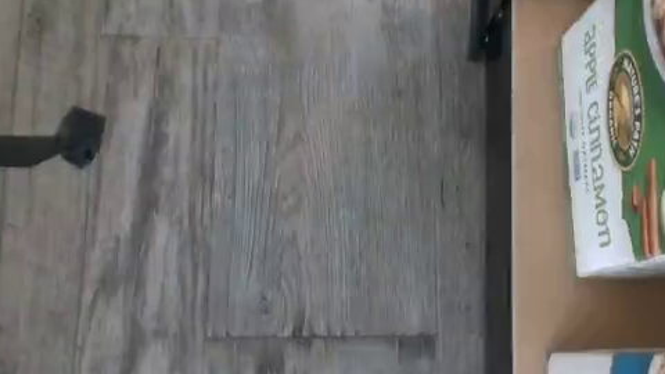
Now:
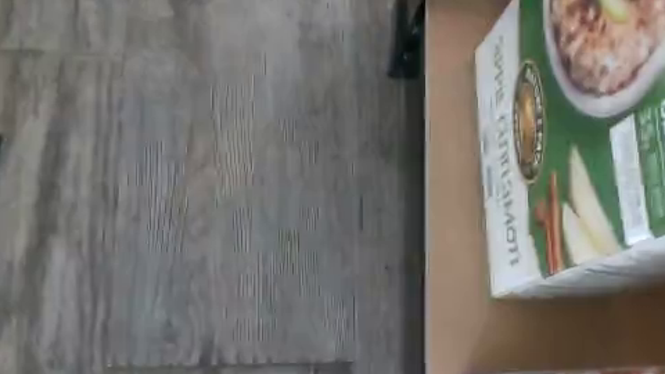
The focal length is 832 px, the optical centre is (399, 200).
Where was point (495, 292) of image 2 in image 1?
[581, 272]
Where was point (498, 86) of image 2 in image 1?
[589, 73]
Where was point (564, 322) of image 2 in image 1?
[647, 300]
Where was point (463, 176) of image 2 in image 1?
[549, 159]
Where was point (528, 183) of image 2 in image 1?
[623, 170]
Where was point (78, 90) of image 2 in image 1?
[174, 73]
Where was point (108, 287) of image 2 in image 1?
[207, 261]
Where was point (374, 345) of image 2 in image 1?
[456, 319]
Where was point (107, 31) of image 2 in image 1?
[200, 16]
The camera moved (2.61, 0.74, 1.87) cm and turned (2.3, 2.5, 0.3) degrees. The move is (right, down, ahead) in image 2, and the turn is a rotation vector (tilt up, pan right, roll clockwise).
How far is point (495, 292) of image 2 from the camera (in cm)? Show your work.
In image 1: (581, 272)
Lens distortion: small
Corrected for the turn = (581, 272) rotated by (-2.3, -2.5, -0.3) degrees = (544, 304)
Parallax in x = 544 − 495 = 49 px
Pixels from centre = 544 − 399 = 145 px
Depth = (focal length × move right − pixels from centre × move ahead) ÷ parallax = (832 × 2.61 − 145 × 1.87) ÷ 49 = (2171.52 − 271.15) ÷ 49 = 1900.37 ÷ 49 = 38.8 cm
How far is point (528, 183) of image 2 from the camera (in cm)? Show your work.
In image 1: (623, 170)
Lens distortion: small
Corrected for the turn = (623, 170) rotated by (-2.3, -2.5, -0.3) degrees = (584, 202)
Parallax in x = 584 − 528 = 56 px
Pixels from centre = 584 − 399 = 185 px
Depth = (focal length × move right − pixels from centre × move ahead) ÷ parallax = (832 × 2.61 − 185 × 1.87) ÷ 56 = (2171.52 − 345.95) ÷ 56 = 1825.57 ÷ 56 = 32.6 cm
